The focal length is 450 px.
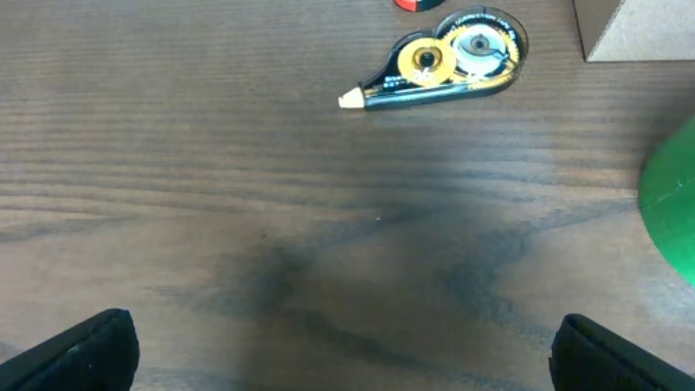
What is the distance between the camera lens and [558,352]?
0.098 m

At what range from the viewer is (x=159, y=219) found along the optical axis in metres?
0.238

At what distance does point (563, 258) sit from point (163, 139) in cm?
22.1

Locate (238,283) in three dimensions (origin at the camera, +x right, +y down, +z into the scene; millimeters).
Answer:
(-53, 42, 218)

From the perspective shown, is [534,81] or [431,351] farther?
[534,81]

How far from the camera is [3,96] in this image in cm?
29.1

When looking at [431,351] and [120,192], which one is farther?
[120,192]

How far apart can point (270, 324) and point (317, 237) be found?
0.152ft

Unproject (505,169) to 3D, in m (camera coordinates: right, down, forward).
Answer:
(0.080, -0.014, 0.229)

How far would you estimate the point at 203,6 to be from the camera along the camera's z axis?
30.8cm

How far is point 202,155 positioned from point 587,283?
0.204m

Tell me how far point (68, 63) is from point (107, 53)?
0.028 m

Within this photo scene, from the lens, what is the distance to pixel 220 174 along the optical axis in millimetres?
246

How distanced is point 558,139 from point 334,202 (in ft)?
0.392

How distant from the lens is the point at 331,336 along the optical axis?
20.3cm

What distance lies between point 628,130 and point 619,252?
6.8 centimetres

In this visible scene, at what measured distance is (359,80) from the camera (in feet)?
0.864

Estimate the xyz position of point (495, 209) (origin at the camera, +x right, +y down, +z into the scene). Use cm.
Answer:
(7.2, 0.7, 22.0)

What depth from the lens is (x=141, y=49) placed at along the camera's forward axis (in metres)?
0.295

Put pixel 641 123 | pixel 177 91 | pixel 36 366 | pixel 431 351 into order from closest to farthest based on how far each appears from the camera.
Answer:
pixel 36 366
pixel 431 351
pixel 641 123
pixel 177 91

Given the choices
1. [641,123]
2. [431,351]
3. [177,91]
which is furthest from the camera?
[177,91]

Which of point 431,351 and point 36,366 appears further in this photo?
point 431,351

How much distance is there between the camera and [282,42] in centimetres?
28.4
